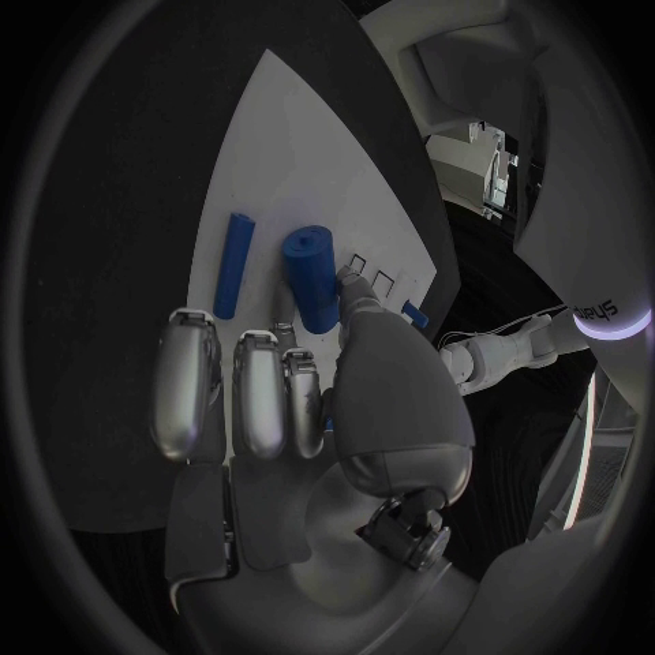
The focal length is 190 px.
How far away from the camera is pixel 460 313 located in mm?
1025

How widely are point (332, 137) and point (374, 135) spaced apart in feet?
0.149

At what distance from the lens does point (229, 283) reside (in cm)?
9.4

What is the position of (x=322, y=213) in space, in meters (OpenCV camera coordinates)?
(0.000, -0.067, 0.126)

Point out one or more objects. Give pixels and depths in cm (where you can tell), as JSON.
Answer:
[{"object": "blue bar", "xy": [235, 264], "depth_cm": 9.1}, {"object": "blue cylinder", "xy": [313, 279]}]

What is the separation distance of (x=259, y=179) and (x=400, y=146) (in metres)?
0.140

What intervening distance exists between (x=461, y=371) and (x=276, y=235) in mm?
448

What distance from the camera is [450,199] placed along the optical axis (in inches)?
40.19

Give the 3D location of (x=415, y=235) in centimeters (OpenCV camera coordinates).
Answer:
(12.4, -9.8, 21.5)

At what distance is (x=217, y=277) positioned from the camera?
0.332ft

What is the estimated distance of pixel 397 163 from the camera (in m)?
0.143

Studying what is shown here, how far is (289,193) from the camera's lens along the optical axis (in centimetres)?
10.4

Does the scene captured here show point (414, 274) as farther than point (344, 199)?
Yes

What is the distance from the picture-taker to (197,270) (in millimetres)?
92

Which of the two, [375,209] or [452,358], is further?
[452,358]

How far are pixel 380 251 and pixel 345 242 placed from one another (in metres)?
0.054

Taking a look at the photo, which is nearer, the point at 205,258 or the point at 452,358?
the point at 205,258

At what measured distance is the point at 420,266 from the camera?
265mm
